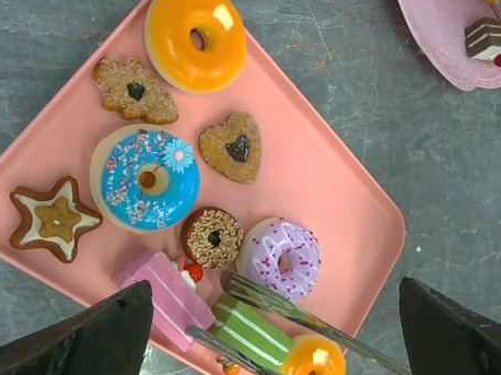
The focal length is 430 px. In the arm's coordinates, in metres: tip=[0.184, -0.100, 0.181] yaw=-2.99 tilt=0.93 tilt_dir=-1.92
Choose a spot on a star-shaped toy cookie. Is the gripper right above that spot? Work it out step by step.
Star-shaped toy cookie: at (56, 218)
Where the gripper would land: (146, 250)
Gap right in the image ≈ -0.052 m
Gap up in the image ≈ 0.022 m
Image right, in the arm's axes = (cos(yaw), sin(yaw)) = (cos(-2.99), sin(-2.99)) = (-0.989, -0.151)
Image up, in the arm's axes = (-sin(yaw), cos(yaw)) = (0.151, -0.989)
Move = gap right × image right + gap up × image up = -0.052 × (-0.989, -0.151) + 0.022 × (0.151, -0.989) = (0.055, -0.014) m
Target = tip + move = (0.184, -0.100) + (0.055, -0.014) = (0.239, -0.114) m
Length of the move = √(0.055² + (-0.014)²) = 0.057 m
Lined up (within 0.02 m)? 0.057 ≥ 0.02, so no
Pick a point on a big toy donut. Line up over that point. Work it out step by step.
Big toy donut: at (146, 177)
Where the gripper would land: (146, 250)
Gap right in the image ≈ 0.003 m
Gap up in the image ≈ 0.047 m
Image right, in the arm's axes = (cos(yaw), sin(yaw)) = (cos(-2.99), sin(-2.99)) = (-0.989, -0.151)
Image up, in the arm's axes = (-sin(yaw), cos(yaw)) = (0.151, -0.989)
Move = gap right × image right + gap up × image up = 0.003 × (-0.989, -0.151) + 0.047 × (0.151, -0.989) = (0.004, -0.047) m
Target = tip + move = (0.184, -0.100) + (0.004, -0.047) = (0.188, -0.147) m
Length of the move = √(0.004² + (-0.047)²) = 0.047 m
Already lined up (within 0.02 m)? 0.047 ≥ 0.02, so no
